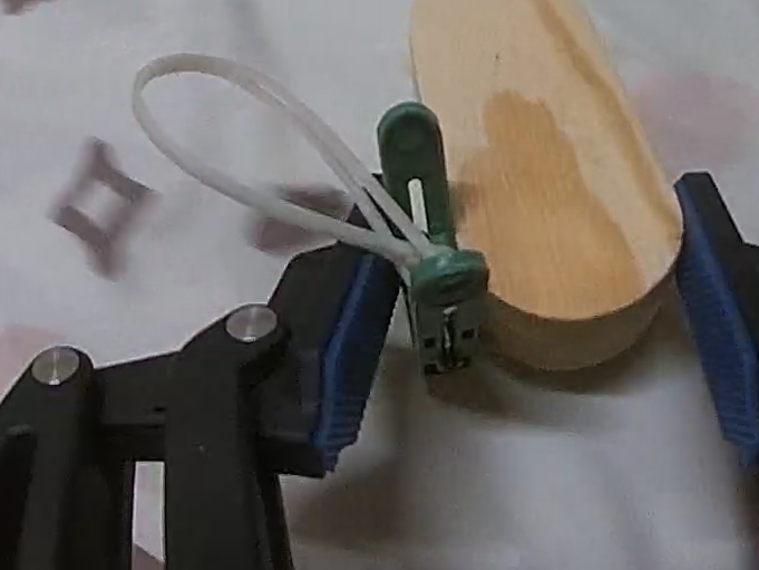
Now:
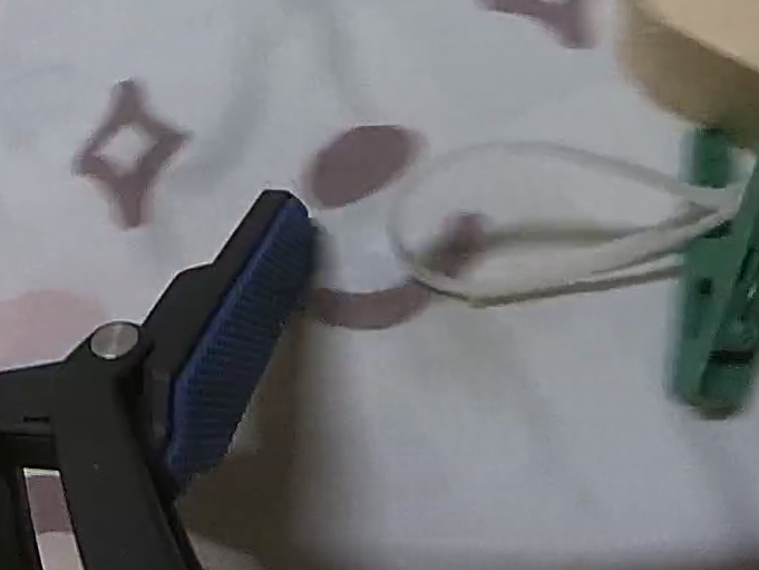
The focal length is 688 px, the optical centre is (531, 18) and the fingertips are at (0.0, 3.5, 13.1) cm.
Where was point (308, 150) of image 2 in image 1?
[261, 215]
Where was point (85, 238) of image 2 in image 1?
[63, 284]
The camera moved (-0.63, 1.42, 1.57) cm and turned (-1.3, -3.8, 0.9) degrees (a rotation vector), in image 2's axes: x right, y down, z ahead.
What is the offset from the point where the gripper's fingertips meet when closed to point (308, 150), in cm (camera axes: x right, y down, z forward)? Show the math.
Same point in image 1: (261, 215)
Lens distortion: too large to triangulate
Depth by eye: about 12.8 cm
Right of the camera: about -4.4 cm
Down from the camera: about 2.6 cm
From the fingertips = (right, down, depth) - fingertips = (-4.4, 2.6, 12.8) - (0.0, 3.5, 13.1) = (-4.4, -0.9, -0.3) cm
If I closed now, would that point be between the fingertips? maybe
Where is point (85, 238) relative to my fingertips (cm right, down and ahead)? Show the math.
Same point in image 1: (63, 284)
Lens distortion: too large to triangulate
Depth by eye: about 11.5 cm
Right of the camera: about -9.3 cm
Down from the camera: about 4.5 cm
From the fingertips = (right, down, depth) - fingertips = (-9.3, 4.5, 11.5) - (0.0, 3.5, 13.1) = (-9.3, 1.0, -1.6) cm
If I closed now, would that point be between the fingertips? no
